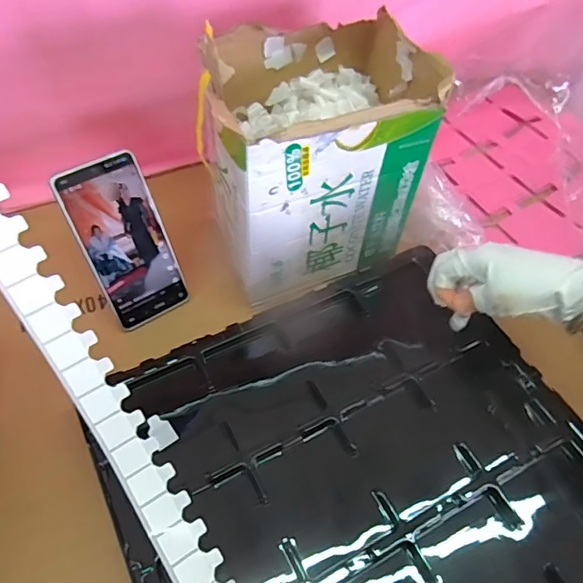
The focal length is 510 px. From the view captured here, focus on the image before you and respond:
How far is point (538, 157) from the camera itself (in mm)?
677

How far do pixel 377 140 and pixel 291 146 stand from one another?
0.081 meters

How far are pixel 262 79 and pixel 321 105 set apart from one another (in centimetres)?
6.7

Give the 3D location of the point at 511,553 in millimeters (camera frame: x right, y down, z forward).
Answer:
(165, 197, 385)

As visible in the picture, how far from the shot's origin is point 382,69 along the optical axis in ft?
1.674

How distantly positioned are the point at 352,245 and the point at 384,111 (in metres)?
0.162

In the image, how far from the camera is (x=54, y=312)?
312 millimetres

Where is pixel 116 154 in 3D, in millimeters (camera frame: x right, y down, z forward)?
(-160, -125, 459)

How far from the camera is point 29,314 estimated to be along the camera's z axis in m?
0.306

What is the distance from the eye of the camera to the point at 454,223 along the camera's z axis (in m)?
0.539

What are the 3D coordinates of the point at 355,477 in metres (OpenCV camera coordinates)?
(0.067, 0.194, 0.534)

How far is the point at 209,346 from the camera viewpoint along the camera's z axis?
0.459 meters

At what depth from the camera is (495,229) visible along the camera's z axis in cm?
61.7

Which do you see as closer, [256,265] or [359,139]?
[359,139]

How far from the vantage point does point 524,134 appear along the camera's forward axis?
2.322 feet

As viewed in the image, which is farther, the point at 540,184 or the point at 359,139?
the point at 540,184

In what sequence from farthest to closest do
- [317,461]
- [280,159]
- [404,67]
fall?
[317,461]
[404,67]
[280,159]

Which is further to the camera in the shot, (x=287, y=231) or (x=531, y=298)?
(x=287, y=231)

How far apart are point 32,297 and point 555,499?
1.356ft

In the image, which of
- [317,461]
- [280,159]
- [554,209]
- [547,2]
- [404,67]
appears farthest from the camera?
[547,2]

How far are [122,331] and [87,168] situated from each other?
16.2 centimetres

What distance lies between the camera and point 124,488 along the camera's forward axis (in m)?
0.325

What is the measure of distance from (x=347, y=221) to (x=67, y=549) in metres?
0.381
